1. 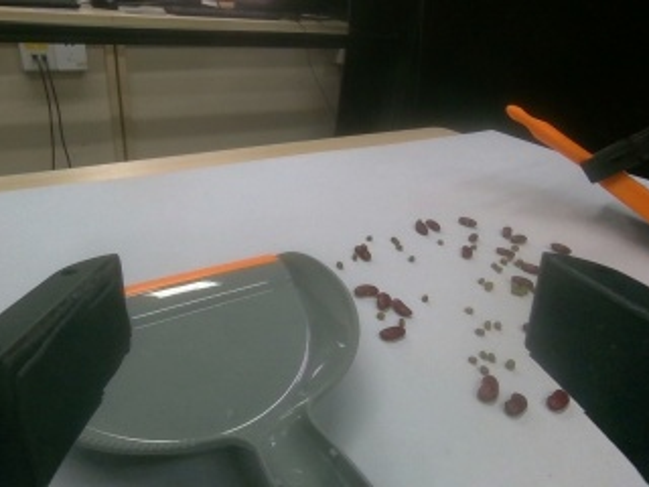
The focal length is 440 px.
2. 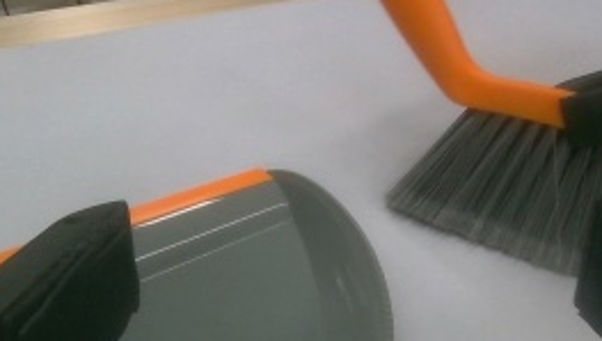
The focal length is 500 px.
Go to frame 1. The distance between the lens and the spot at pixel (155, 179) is 41.8 cm.
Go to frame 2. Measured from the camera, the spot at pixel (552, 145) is 23.6 cm away.
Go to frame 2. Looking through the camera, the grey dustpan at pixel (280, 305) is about 19.9 cm away.
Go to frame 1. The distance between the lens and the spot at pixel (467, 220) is 41.3 cm.
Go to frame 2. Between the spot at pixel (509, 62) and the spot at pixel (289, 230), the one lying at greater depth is the spot at pixel (509, 62).
